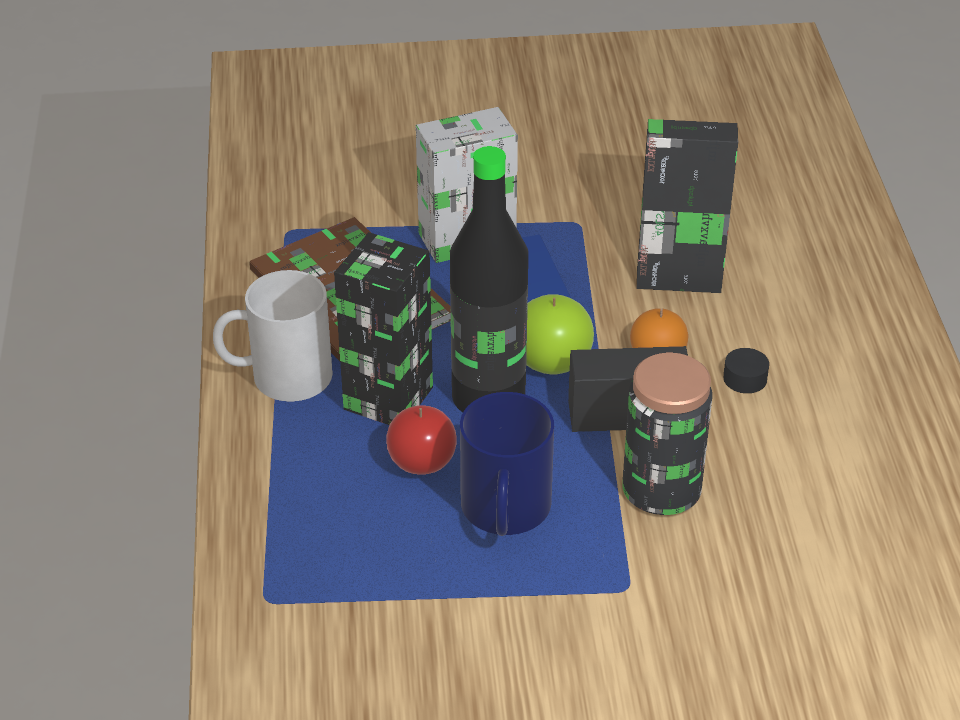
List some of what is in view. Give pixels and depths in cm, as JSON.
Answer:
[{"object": "mug", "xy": [506, 480], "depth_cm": 166.7}, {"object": "bottle", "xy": [488, 291], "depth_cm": 174.2}]

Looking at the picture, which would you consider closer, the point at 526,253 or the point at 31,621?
the point at 526,253

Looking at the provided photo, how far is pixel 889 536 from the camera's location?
1.737 m

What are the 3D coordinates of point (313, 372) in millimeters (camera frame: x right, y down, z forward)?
(-170, 13, 1861)

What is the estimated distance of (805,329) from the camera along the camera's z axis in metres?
1.959

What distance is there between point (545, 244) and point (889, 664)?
26.21 inches

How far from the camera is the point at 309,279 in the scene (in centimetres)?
186.0

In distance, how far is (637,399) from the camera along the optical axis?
168.3 cm

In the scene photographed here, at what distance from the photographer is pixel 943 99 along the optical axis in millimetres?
3363

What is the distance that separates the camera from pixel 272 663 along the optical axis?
162.4 cm

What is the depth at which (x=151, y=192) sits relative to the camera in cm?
315.4

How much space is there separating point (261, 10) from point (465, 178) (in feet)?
5.707

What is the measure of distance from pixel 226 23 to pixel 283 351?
6.140 feet

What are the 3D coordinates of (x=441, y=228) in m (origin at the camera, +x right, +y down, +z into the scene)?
(-0.042, -0.145, 2.013)

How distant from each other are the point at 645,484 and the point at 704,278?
1.131 feet

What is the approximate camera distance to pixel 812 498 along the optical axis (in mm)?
1774

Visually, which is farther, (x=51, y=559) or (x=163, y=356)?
(x=163, y=356)

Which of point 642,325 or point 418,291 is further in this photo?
point 642,325
